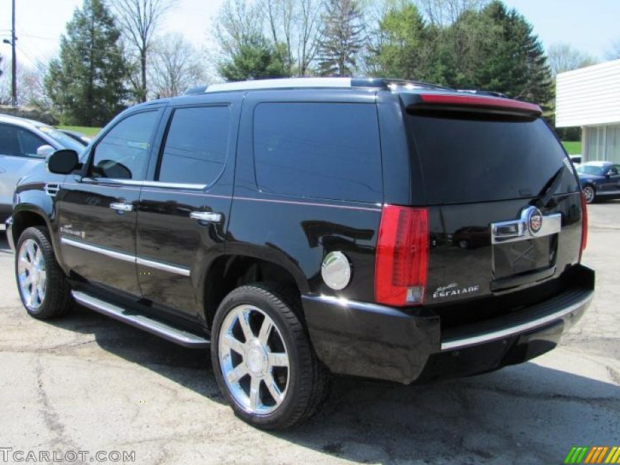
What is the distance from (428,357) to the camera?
2.79 meters

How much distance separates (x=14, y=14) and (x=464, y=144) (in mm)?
39327

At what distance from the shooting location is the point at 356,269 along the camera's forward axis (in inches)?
114

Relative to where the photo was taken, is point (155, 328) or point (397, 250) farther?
point (155, 328)

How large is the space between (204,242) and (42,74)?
2324 inches

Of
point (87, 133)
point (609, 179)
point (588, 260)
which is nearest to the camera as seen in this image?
point (588, 260)

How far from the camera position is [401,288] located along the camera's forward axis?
2.78 metres

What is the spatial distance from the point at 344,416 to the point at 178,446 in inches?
40.0

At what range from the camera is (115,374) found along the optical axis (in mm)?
4268

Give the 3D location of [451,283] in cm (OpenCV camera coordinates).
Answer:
(69, 25, 291)

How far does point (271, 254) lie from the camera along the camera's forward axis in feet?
10.6

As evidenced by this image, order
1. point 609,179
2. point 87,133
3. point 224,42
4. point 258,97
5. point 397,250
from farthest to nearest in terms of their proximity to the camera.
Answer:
point 224,42 → point 87,133 → point 609,179 → point 258,97 → point 397,250

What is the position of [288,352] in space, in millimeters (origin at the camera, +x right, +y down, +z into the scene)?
(-116, 641, 3192)

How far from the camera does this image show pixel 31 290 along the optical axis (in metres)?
5.53

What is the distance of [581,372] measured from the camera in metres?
4.49

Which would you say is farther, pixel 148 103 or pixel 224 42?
pixel 224 42

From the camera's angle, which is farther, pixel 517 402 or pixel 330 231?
pixel 517 402

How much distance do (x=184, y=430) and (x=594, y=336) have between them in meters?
3.81

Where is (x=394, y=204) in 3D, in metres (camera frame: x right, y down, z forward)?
(0.40, -0.13, 2.82)

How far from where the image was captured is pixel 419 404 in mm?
3875

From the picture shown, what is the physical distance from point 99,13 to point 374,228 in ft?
184

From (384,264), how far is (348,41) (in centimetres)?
5758

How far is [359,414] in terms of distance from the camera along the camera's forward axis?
12.2 feet
